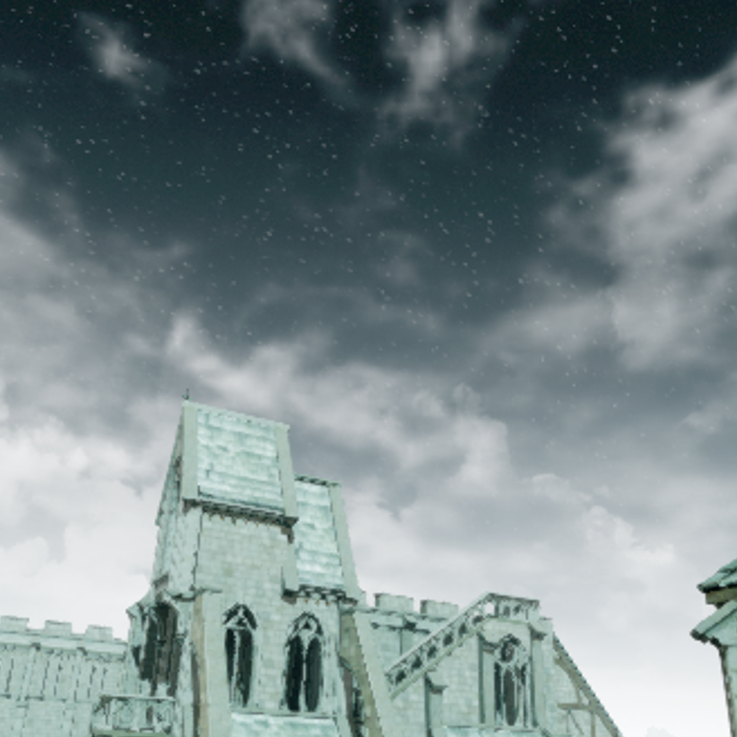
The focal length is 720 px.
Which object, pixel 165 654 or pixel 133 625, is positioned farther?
pixel 133 625

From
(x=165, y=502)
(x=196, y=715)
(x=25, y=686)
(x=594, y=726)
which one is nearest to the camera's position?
(x=196, y=715)

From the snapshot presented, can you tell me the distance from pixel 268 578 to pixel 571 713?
2165 cm

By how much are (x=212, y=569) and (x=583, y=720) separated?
25080mm

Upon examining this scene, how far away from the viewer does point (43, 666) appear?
56.2 m

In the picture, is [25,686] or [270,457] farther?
[25,686]

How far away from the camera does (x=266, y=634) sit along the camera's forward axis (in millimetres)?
30316

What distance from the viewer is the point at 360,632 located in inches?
1197

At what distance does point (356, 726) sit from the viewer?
3045cm

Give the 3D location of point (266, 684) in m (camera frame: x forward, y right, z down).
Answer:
(29.42, -4.48, 13.68)

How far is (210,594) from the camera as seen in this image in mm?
28416

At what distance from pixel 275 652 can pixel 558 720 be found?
772 inches

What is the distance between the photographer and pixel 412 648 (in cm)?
3415

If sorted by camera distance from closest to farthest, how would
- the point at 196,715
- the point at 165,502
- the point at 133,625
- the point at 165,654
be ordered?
the point at 196,715
the point at 165,654
the point at 165,502
the point at 133,625

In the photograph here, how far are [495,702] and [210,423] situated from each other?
21694 millimetres

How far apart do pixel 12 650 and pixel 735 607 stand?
198 ft

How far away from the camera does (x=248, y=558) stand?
31.3 meters

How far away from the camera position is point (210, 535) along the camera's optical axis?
3091cm

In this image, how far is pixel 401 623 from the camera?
3692 cm

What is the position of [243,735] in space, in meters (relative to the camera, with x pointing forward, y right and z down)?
(27.33, -5.10, 14.89)

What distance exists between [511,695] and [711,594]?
31.4 meters

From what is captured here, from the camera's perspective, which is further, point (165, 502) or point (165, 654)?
point (165, 502)

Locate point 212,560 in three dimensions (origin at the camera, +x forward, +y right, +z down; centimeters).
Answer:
(3050, -697, 860)
